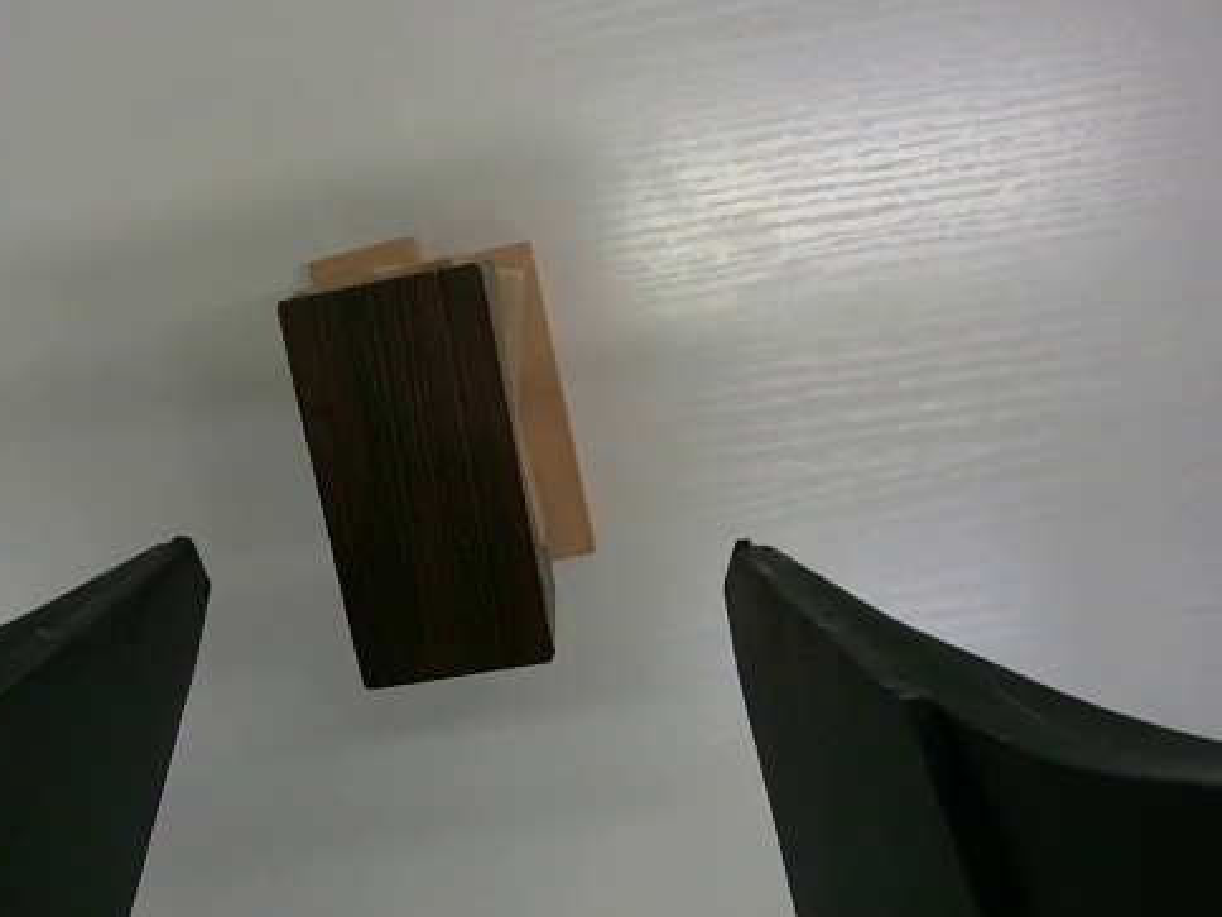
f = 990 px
Teleop here, how wide is the dark brown block at (x=390, y=354) so I can set the jaws? Answer in a sentence. Answer: Measured across, the dark brown block at (x=390, y=354) comes to 0.029 meters.
What's the span of the dark brown block at (x=390, y=354) along its longest direction? Answer in a sentence. Answer: The longest visible dimension of the dark brown block at (x=390, y=354) is 0.059 meters.
How far away from the viewer does the dark brown block at (x=390, y=354) sit? Answer in a sentence. Answer: The estimated depth of the dark brown block at (x=390, y=354) from the camera is 0.139 meters.
